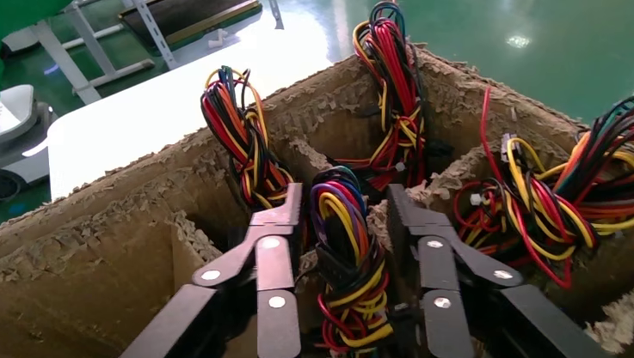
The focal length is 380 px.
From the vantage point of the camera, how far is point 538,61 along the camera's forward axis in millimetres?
1696

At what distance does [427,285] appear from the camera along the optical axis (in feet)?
0.316

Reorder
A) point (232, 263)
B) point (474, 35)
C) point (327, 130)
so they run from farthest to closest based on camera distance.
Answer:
point (474, 35) > point (327, 130) > point (232, 263)

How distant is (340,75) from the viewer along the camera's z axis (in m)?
0.250

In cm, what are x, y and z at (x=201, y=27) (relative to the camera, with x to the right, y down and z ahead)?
(-47.5, -62.3, 156.4)

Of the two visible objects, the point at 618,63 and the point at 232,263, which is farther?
the point at 618,63

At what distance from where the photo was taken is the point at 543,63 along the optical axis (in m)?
1.678

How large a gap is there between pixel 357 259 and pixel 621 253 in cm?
12.6

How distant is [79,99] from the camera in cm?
214.0

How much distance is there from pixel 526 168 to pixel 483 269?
0.311 ft

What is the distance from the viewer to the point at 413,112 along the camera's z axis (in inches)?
9.21

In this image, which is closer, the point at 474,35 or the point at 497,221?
the point at 497,221

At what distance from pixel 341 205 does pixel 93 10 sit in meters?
3.672

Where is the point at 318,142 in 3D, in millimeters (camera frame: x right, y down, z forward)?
(1, -25, 261)

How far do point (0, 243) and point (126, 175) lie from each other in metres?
0.070

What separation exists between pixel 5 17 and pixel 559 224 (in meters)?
1.417

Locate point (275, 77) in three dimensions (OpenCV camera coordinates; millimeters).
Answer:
(-84, -207, 775)

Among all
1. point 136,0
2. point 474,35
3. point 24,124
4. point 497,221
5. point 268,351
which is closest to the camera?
point 268,351

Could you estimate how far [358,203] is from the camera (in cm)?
15.3

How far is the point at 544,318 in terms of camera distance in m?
0.084

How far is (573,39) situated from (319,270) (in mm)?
2110

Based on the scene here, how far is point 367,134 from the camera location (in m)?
0.279
